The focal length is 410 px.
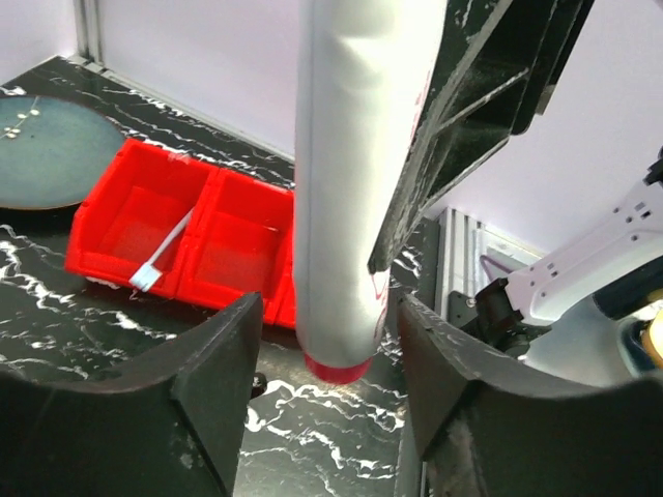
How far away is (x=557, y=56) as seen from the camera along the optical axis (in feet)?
0.41

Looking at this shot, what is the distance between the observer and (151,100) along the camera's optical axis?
0.69 meters

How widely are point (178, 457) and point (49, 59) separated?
0.82 meters

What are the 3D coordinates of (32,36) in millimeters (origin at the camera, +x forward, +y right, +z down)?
(614, -460, -331)

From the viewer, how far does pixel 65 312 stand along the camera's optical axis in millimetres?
442

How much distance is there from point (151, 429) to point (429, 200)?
9.5 cm

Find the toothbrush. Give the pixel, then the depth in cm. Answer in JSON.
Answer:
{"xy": [146, 275], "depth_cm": 44.4}

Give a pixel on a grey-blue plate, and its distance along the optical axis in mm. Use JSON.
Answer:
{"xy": [41, 155], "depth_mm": 538}

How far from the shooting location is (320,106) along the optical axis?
73 mm

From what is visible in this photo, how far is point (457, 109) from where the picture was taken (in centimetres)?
11.2

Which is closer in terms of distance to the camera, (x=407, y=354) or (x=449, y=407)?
(x=449, y=407)

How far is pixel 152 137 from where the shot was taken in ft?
2.10

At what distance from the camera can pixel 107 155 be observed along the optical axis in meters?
0.57

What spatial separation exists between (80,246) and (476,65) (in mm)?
453

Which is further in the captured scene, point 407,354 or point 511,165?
point 511,165

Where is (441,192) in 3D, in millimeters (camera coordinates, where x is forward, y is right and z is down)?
(129, 35, -19)

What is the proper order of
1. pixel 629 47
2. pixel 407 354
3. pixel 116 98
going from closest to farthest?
pixel 407 354 < pixel 629 47 < pixel 116 98

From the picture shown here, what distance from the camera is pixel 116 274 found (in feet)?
1.48

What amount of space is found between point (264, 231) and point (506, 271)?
0.46 m
